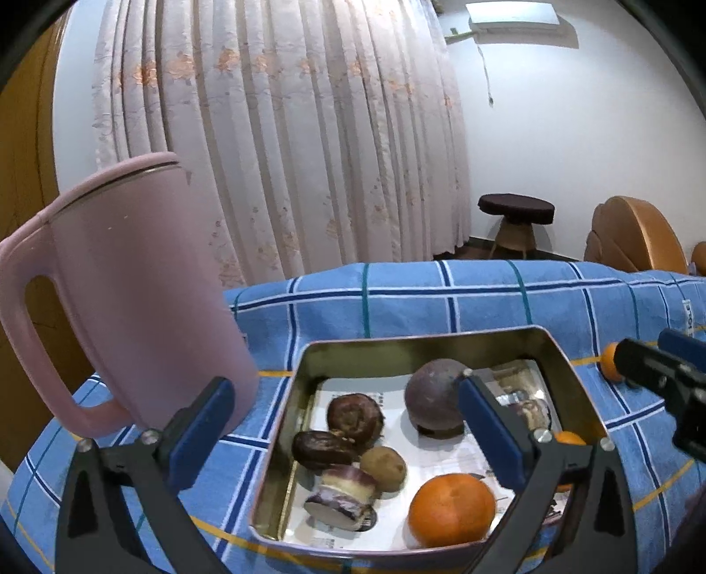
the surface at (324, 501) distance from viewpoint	11.0 cm
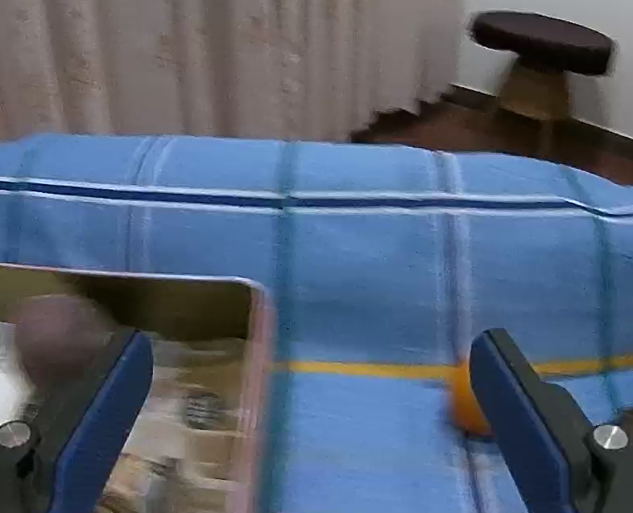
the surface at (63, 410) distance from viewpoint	7.9 cm
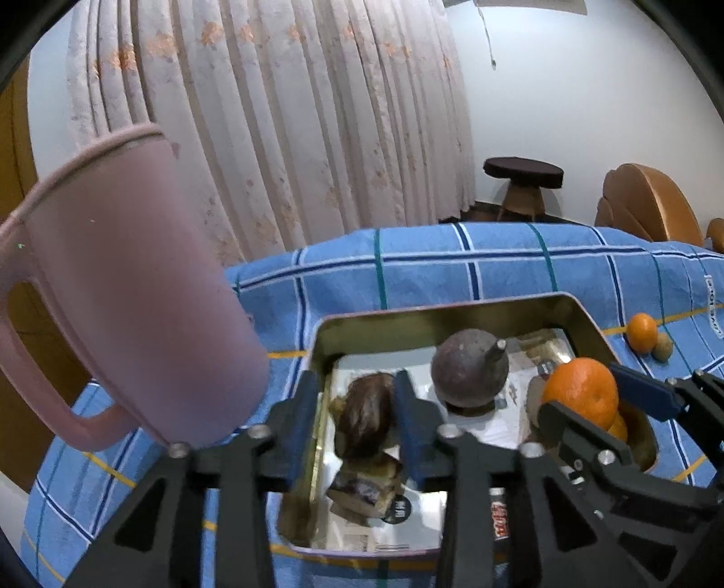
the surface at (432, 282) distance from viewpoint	22.1 cm
